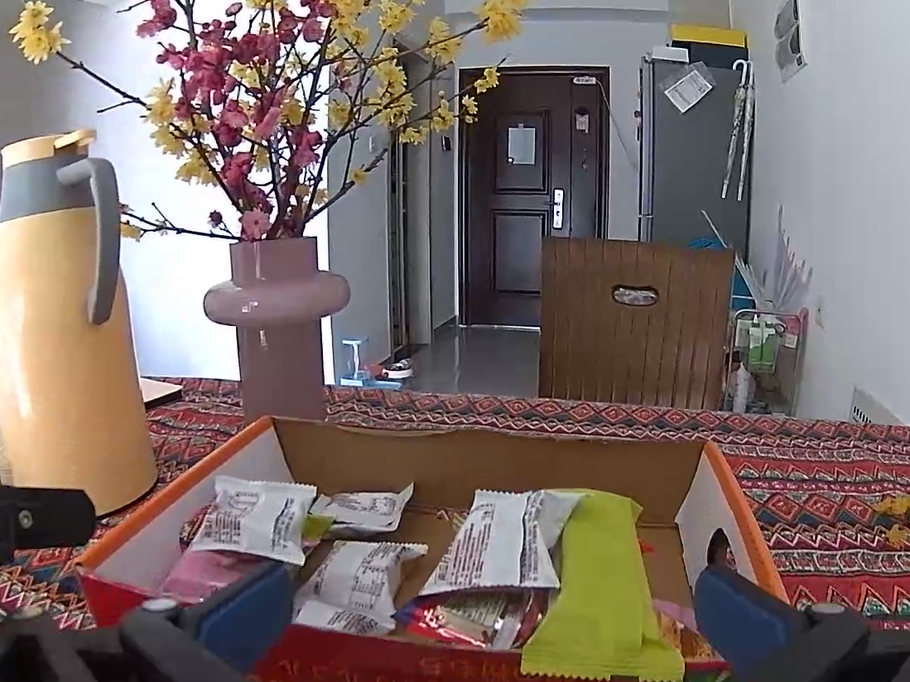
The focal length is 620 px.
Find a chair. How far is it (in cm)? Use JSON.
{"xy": [636, 323], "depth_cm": 120.1}
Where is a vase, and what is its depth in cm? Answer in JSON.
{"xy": [276, 323], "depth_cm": 54.9}
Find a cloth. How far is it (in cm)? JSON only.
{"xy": [909, 572], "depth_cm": 35.8}
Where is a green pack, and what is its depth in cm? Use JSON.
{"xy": [599, 584], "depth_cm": 23.3}
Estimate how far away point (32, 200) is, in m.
0.349
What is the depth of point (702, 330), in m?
1.166
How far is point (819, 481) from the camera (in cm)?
50.6
